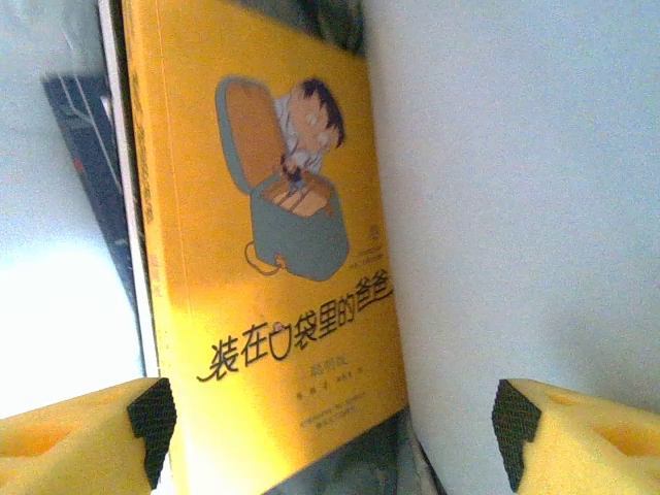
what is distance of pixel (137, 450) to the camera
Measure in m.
About 0.078 m.
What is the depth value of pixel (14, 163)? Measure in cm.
About 15.9 cm.
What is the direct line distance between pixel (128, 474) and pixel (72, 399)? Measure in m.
My estimate is 0.018 m.
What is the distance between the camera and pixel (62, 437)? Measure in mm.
68 mm from the camera.
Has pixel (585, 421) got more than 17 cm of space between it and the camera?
nope
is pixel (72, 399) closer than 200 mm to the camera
yep
